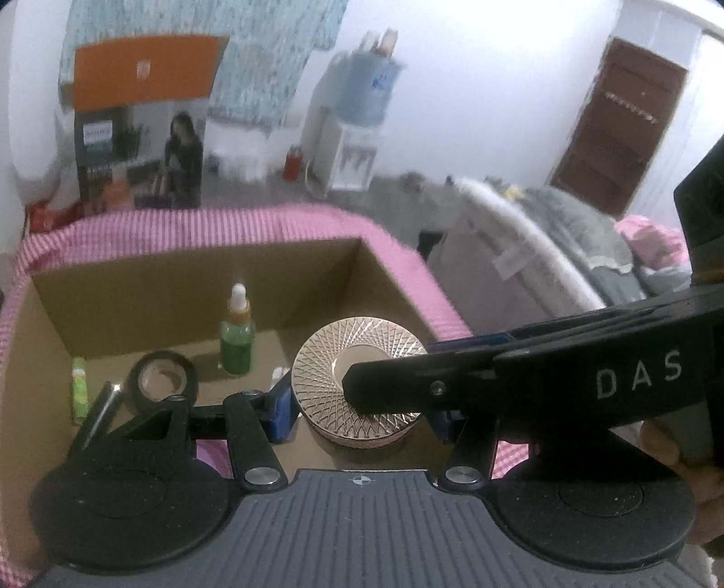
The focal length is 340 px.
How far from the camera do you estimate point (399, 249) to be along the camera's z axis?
50.7 centimetres

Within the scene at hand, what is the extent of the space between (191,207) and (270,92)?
0.773m

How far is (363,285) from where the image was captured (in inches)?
12.22

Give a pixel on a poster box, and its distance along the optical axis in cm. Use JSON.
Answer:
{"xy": [140, 127], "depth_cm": 70.9}

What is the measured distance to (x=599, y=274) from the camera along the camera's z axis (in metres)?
0.579

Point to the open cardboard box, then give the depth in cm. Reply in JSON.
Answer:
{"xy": [181, 276], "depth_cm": 23.1}

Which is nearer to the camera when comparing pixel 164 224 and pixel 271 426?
pixel 271 426

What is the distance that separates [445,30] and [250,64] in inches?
41.25

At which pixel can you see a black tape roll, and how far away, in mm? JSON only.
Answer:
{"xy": [163, 378], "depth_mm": 236}

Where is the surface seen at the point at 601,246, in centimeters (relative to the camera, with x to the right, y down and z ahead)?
(57.9, -12.7, 68.2)

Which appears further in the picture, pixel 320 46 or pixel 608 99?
pixel 608 99

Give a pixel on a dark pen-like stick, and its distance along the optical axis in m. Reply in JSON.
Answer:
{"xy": [102, 419], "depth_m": 0.184}

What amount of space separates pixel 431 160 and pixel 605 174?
4.883ft

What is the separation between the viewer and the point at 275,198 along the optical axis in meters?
1.426

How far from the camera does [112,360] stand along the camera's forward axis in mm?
235

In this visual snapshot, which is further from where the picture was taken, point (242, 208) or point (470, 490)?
point (242, 208)

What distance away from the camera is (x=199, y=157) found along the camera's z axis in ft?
2.915

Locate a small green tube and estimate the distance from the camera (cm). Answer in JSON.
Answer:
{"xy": [79, 389], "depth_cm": 19.4}

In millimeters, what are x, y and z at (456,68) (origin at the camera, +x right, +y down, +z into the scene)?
(525, -1325, 1582)

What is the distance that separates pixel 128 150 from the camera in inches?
28.71

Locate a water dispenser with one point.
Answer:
(353,131)

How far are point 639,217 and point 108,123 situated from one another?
1.892 m

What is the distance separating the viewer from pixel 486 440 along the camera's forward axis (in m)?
0.073
